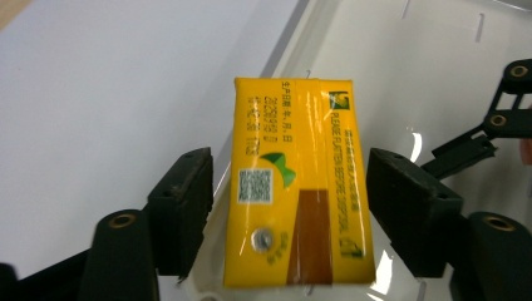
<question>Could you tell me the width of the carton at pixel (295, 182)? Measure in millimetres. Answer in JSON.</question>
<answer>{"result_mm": 45}</answer>
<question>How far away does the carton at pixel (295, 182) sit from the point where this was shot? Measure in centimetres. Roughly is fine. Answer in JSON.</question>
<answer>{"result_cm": 9}</answer>
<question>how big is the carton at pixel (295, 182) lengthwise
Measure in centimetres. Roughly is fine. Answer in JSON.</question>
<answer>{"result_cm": 7}</answer>
